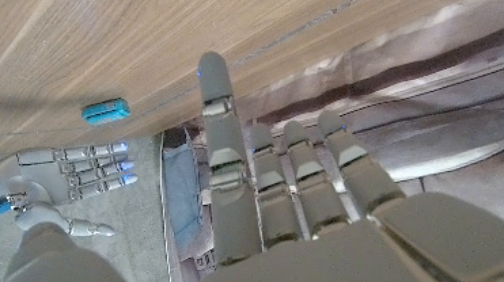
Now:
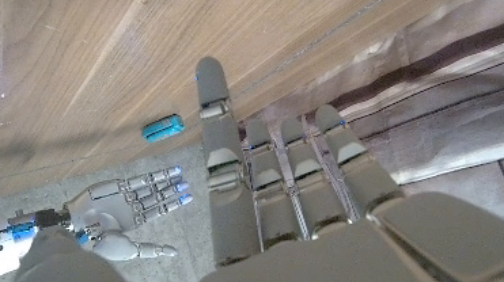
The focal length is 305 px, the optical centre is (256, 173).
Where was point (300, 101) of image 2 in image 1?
[254, 104]
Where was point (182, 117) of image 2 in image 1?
[129, 102]
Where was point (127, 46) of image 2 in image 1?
[63, 11]
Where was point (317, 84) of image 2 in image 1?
[270, 90]
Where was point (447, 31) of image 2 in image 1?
[386, 57]
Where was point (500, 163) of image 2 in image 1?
[421, 180]
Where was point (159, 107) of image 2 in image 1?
[103, 87]
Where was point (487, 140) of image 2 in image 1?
[411, 158]
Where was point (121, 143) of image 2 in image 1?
[59, 122]
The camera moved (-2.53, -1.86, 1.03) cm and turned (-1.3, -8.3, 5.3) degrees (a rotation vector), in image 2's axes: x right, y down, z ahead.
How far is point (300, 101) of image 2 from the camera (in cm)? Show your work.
In image 1: (254, 104)
Lens distortion: small, but non-square pixels can throw off triangulation
Depth by eye ≈ 87.4 cm
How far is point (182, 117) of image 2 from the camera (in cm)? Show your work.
In image 1: (129, 102)
Lens distortion: small, but non-square pixels can throw off triangulation
Depth by eye ≈ 69.0 cm
